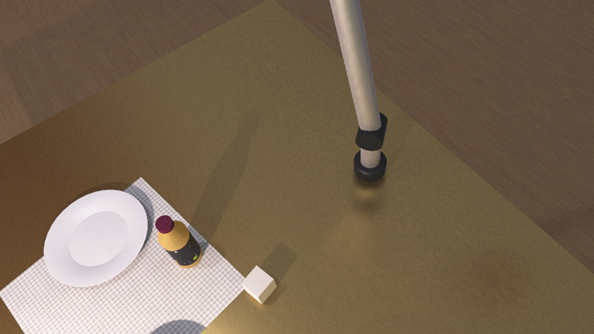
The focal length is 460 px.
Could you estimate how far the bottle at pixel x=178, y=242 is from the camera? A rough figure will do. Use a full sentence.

In camera coordinates, the bottle at pixel x=178, y=242 has a depth of 83 cm.

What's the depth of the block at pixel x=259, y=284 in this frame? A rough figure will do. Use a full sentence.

The block at pixel x=259, y=284 is at a depth of 84 cm.

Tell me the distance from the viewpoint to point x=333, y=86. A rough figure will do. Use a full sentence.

From where the picture was taken, point x=333, y=86 is about 114 cm away.

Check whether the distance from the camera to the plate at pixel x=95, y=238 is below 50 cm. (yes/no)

no

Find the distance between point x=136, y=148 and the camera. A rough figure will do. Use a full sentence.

From the lens, point x=136, y=148 is about 110 cm away.

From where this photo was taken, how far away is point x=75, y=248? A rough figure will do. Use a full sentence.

From the lens, point x=75, y=248 is about 96 cm away.

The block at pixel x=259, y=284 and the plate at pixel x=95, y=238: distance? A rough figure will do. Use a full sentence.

As the crow flies, the block at pixel x=259, y=284 to the plate at pixel x=95, y=238 is 38 cm.

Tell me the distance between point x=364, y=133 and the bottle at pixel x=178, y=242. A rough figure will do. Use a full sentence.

Between point x=364, y=133 and the bottle at pixel x=178, y=242, the distance is 39 cm.

